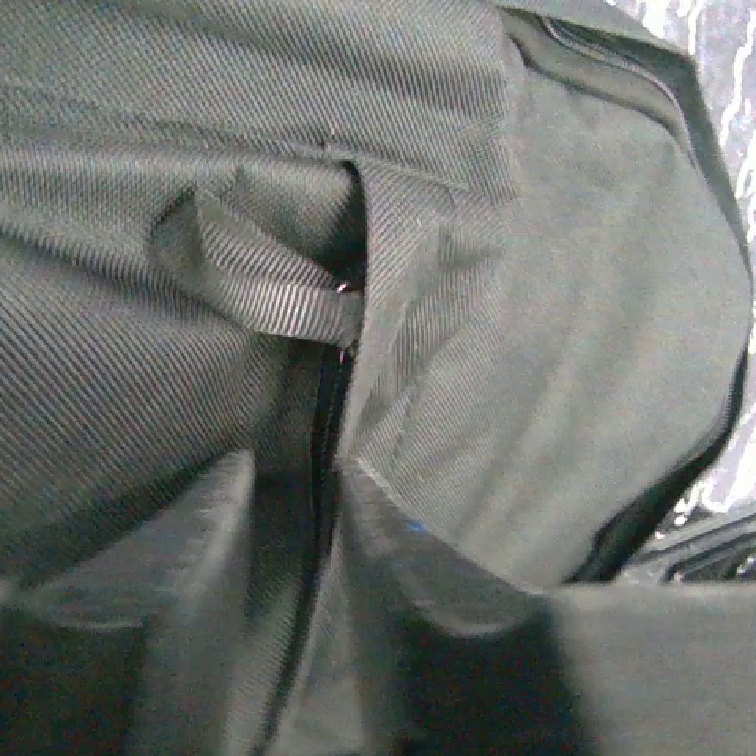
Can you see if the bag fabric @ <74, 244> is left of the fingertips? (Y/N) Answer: Y
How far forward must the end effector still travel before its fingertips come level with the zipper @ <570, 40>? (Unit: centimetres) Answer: About 11.4 centimetres
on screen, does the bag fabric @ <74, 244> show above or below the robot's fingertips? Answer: Above
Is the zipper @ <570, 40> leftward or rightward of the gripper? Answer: Right
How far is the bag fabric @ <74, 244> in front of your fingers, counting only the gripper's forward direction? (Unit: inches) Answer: About 0.3 inches
